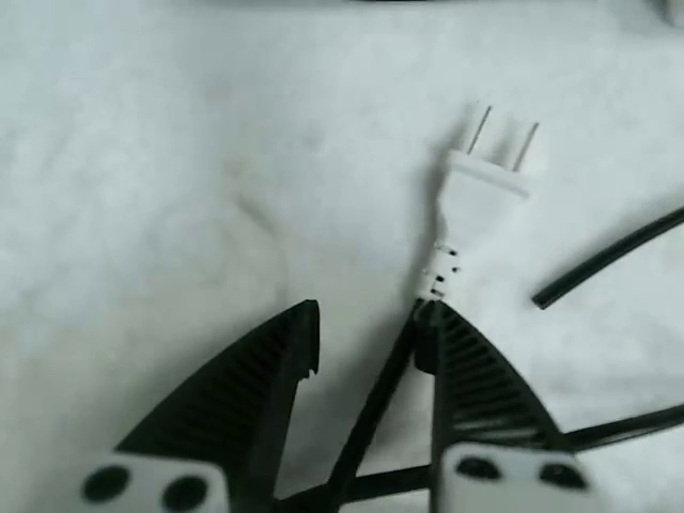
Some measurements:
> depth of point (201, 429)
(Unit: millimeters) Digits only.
87
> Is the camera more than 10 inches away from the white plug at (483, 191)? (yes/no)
No
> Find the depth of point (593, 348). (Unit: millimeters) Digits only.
123
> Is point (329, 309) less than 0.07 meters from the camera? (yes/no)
No
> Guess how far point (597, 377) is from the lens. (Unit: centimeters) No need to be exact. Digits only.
12
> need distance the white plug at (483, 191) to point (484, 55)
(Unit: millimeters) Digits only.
41
